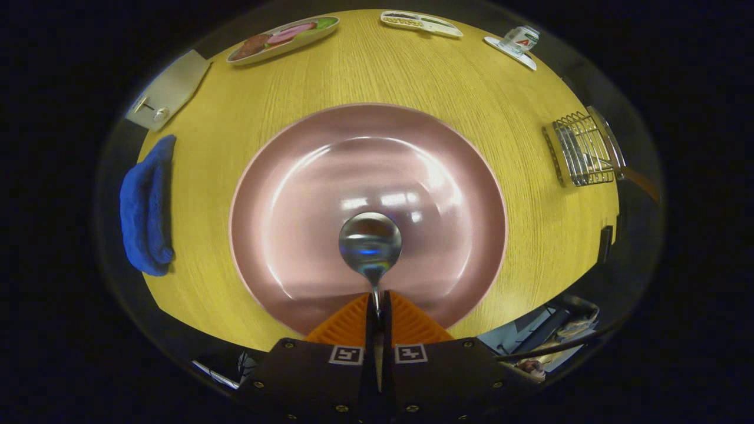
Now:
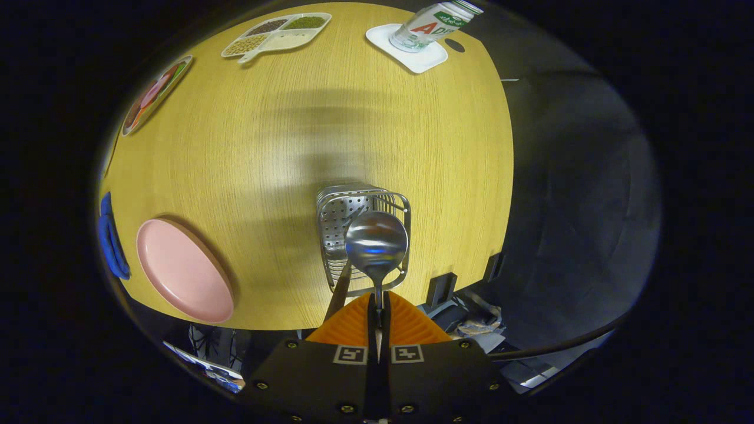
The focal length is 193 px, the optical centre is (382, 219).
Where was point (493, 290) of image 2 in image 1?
[588, 286]
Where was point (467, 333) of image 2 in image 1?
[565, 336]
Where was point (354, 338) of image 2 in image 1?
on the gripper
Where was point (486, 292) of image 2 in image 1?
[582, 291]
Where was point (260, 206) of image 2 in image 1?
[510, 131]
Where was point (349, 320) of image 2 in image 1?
on the gripper
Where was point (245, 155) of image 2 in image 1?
[479, 88]
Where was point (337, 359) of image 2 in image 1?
on the gripper
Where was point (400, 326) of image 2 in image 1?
on the gripper
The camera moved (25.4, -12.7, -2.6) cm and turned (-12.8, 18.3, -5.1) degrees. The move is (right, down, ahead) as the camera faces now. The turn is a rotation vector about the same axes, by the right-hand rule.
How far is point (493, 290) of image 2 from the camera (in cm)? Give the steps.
Match in image 1: (588, 286)
Lens distortion: too large to triangulate
Depth by eye ≈ 100.9 cm
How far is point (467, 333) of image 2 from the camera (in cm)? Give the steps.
Match in image 1: (565, 336)
Lens distortion: too large to triangulate
Depth by eye ≈ 99.3 cm
